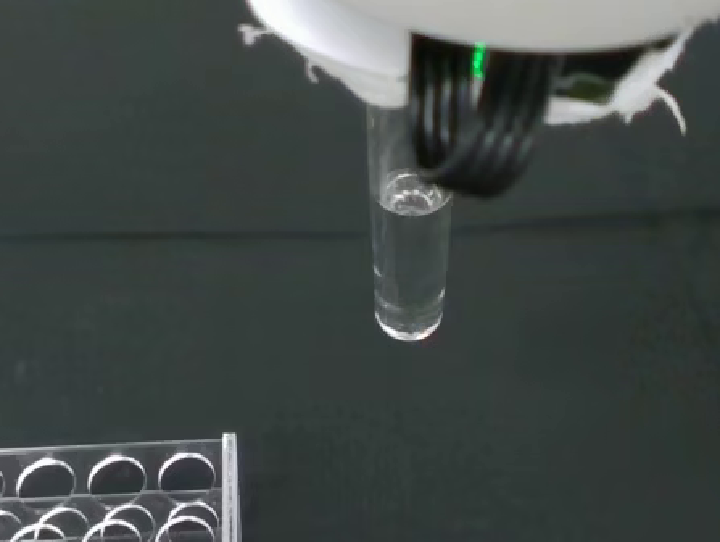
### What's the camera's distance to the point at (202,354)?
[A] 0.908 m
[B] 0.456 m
[B] 0.456 m

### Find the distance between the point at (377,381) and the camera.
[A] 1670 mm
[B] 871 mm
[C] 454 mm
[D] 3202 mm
[C] 454 mm

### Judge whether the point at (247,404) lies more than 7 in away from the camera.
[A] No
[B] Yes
[B] Yes

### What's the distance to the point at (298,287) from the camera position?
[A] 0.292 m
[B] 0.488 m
[B] 0.488 m

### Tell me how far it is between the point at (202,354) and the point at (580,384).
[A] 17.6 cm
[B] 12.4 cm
[A] 17.6 cm

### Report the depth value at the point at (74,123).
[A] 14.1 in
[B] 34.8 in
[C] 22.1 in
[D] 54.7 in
[C] 22.1 in

